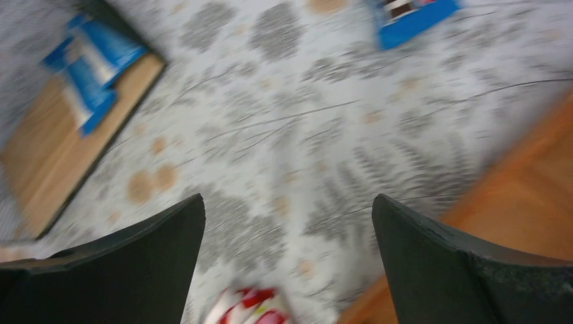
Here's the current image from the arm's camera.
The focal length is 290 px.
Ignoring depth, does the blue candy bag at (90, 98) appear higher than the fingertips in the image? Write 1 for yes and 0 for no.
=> 1
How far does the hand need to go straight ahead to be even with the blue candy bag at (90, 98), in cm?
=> 19.5 centimetres
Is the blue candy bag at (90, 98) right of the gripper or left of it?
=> left
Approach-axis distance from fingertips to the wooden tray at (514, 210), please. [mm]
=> 22 millimetres
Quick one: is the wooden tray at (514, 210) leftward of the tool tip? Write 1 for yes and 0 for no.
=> 0
